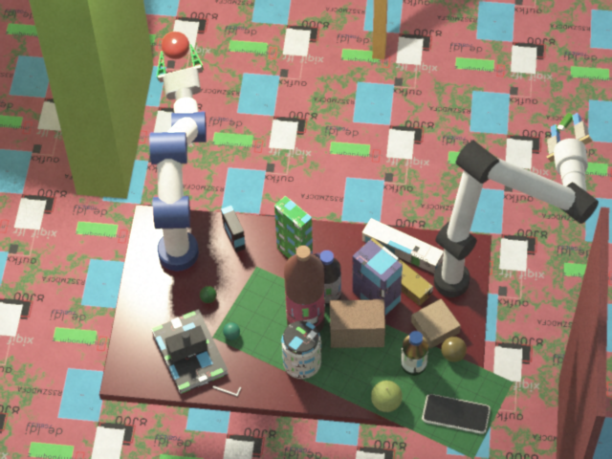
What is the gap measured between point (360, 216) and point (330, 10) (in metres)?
0.772

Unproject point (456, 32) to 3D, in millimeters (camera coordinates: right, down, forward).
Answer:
(470, -617, 5242)

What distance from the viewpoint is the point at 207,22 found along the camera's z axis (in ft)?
17.321

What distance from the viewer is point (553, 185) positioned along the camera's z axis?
3.591 m

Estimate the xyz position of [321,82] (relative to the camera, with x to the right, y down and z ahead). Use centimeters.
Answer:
(4.8, -45.0, 514.7)

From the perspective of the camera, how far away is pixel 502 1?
5303 millimetres

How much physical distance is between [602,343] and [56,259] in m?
1.798

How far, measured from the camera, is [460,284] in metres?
3.885

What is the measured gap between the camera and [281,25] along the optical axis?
5.268 m

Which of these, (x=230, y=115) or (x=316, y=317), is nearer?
(x=316, y=317)

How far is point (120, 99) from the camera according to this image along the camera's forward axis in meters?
4.704

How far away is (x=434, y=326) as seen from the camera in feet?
12.547

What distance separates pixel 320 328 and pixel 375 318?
147 mm

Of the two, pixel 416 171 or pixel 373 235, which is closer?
pixel 373 235

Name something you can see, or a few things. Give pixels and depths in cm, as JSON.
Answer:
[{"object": "ball", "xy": [231, 331], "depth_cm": 382.7}]

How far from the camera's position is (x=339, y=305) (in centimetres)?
379.7

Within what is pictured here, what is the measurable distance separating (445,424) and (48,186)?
5.670 ft
